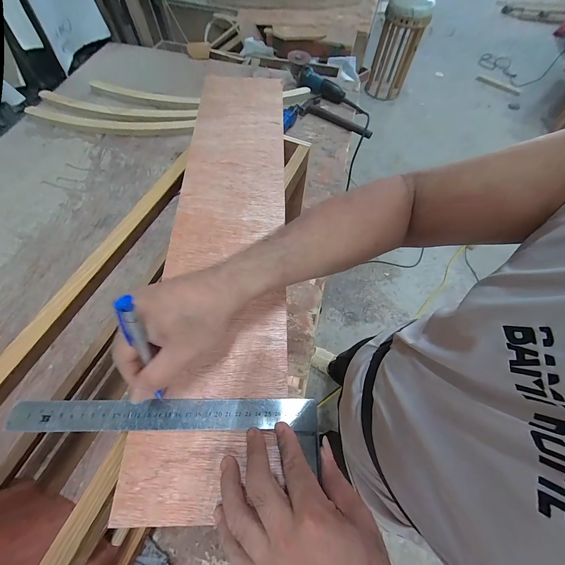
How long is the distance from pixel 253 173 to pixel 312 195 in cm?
46.8

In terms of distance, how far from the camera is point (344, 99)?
3.399ft

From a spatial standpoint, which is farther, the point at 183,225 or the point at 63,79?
the point at 63,79

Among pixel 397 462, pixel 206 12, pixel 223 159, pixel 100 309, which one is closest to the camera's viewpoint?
pixel 397 462

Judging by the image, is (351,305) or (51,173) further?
(351,305)

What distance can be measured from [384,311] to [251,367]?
1321 millimetres

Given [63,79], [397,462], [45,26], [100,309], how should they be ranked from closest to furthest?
[397,462] → [100,309] → [45,26] → [63,79]

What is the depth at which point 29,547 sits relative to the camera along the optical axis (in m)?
0.361

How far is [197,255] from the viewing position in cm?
35.0

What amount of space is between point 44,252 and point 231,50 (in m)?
1.194

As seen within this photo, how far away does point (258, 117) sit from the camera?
0.472 metres

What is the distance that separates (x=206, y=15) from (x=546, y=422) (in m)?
1.938

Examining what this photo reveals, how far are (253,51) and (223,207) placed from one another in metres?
1.209

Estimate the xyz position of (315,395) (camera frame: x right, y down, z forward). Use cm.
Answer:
(15.3, 52.6, 122.9)

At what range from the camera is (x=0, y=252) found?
706mm

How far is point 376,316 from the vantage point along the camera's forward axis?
1.451 metres

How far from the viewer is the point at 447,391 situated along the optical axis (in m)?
0.229

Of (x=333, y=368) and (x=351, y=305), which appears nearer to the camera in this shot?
(x=333, y=368)

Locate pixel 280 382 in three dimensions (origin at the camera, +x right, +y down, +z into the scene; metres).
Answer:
(-0.002, 0.109, 0.287)

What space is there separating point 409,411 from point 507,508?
100 millimetres

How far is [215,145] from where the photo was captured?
0.445 metres

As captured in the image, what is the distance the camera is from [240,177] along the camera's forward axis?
1.342ft

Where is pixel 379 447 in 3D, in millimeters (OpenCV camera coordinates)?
(114, 195, 311)
